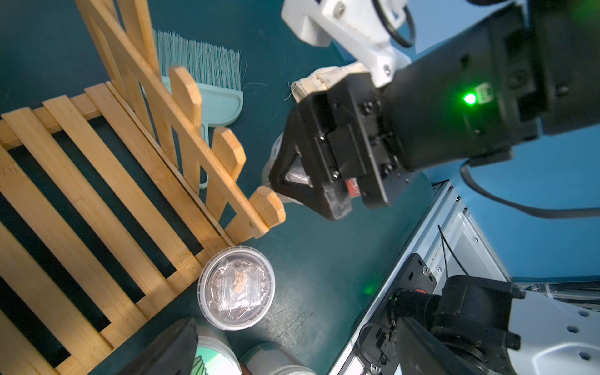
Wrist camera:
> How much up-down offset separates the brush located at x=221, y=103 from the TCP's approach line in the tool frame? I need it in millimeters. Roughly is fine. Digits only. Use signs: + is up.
+72
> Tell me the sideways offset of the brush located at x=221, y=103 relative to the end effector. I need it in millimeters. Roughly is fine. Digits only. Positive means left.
+100
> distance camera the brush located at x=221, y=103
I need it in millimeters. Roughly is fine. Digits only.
281
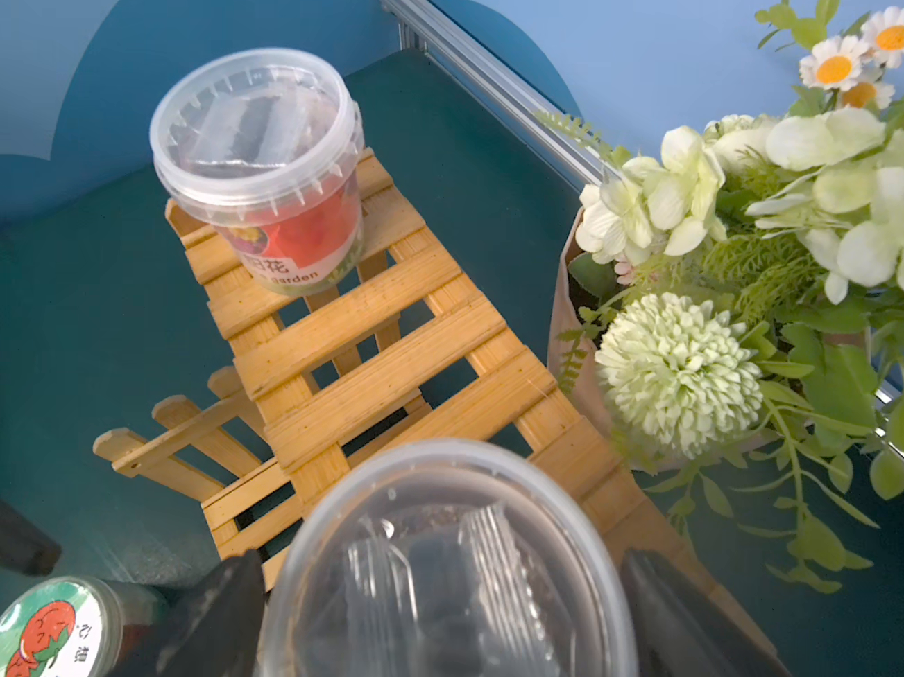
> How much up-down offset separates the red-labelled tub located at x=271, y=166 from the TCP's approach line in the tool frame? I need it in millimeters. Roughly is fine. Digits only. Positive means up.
+62
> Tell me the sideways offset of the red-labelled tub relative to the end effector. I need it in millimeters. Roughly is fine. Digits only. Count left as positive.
+53
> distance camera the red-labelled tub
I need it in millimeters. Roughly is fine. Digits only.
149
